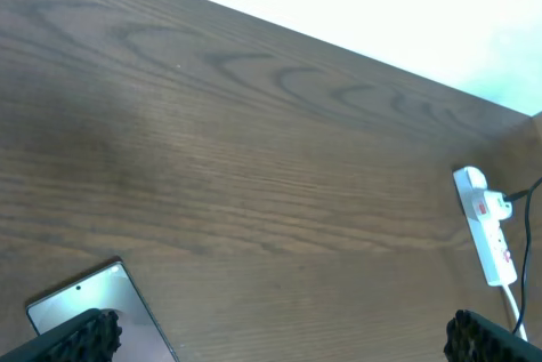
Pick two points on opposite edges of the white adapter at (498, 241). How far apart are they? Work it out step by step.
True size ≈ 20.2 cm
Edge pixels: (474, 167), (512, 282)
Apparent size = √((512 − 474)² + (282 − 167)²) = 121 px
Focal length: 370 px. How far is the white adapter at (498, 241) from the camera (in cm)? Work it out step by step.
Distance from the camera = focal length × true size / apparent size = 370 × 20.2 / 121 = 61.8 cm
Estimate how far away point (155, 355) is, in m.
0.308
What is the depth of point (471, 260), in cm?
60.5
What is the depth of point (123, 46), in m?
0.409
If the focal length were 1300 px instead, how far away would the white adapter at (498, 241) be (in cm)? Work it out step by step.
Distance from the camera = focal length × true size / apparent size = 1300 × 20.2 / 121 = 217.0 cm
